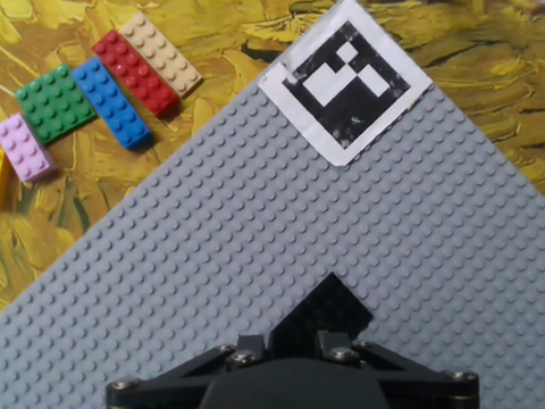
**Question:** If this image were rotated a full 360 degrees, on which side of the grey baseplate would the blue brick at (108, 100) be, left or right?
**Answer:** Left

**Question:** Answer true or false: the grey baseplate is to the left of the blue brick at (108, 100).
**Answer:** False

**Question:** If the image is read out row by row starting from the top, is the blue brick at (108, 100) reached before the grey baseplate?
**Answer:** Yes

